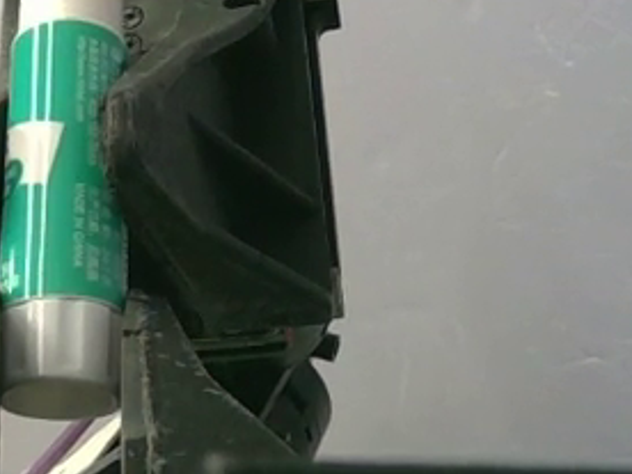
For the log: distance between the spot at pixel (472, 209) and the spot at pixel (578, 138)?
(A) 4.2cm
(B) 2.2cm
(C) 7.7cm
C
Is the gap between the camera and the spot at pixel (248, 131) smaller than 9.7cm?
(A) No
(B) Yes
A
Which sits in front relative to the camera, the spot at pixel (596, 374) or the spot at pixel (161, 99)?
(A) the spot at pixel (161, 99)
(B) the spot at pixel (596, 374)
A
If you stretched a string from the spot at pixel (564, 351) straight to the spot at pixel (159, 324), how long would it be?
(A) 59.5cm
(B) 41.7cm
A
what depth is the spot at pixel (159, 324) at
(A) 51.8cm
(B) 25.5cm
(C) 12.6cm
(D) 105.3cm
C
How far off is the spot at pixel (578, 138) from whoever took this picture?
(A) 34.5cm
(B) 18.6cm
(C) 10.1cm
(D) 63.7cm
D
